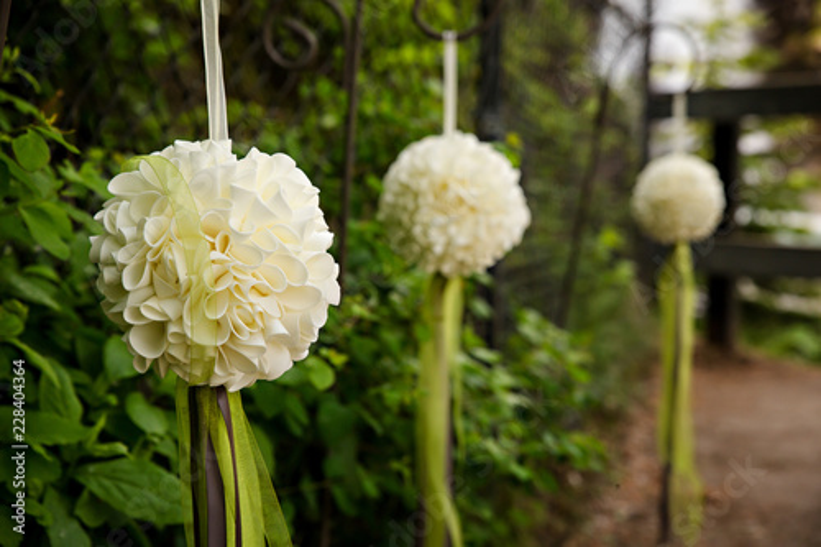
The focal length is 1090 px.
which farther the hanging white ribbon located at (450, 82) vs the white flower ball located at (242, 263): hanging white ribbon
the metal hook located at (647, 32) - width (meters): 0.14
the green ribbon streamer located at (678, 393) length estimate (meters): 0.49
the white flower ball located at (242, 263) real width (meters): 0.18
